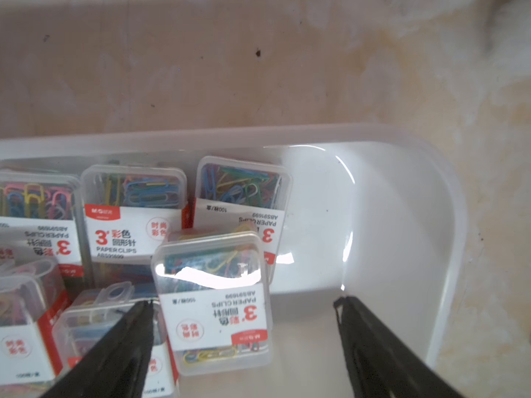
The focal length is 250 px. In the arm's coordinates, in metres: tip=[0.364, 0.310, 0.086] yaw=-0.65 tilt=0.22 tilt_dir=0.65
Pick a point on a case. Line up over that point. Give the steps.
Case: pixel (213, 267)
Where the gripper would land: (243, 279)
Gap right in the image ≈ -0.014 m
Gap up in the image ≈ 0.006 m
Image right, in the arm's axes = (cos(yaw), sin(yaw)) = (cos(-0.65), sin(-0.65)) = (0.796, -0.605)
Image up, in the arm's axes = (-sin(yaw), cos(yaw)) = (0.605, 0.796)
Move = gap right · image right + gap up · image up = -0.014 · (0.796, -0.605) + 0.006 · (0.605, 0.796) = (-0.008, 0.013) m
Goal = tip + move = (0.364, 0.310) + (-0.008, 0.013) = (0.356, 0.323) m
Length of the move = √((-0.008)² + 0.013²) = 0.015 m
Lined up before moving (within 0.02 m)? 0.015 < 0.02, so yes
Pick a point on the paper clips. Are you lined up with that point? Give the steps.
Paper clips: pixel (132, 210)
Where the gripper would land: (243, 279)
Gap right in the image ≈ -0.056 m
Gap up in the image ≈ 0.026 m
Image right, in the arm's axes = (cos(yaw), sin(yaw)) = (cos(-0.65), sin(-0.65)) = (0.796, -0.605)
Image up, in the arm's axes = (-sin(yaw), cos(yaw)) = (0.605, 0.796)
Move = gap right · image right + gap up · image up = -0.056 · (0.796, -0.605) + 0.026 · (0.605, 0.796) = (-0.029, 0.055) m
Goal = tip + move = (0.364, 0.310) + (-0.029, 0.055) = (0.335, 0.365) m
Length of the move = √((-0.029)² + 0.055²) = 0.062 m
Lined up (within 0.02 m)? 0.062 ≥ 0.02, so no
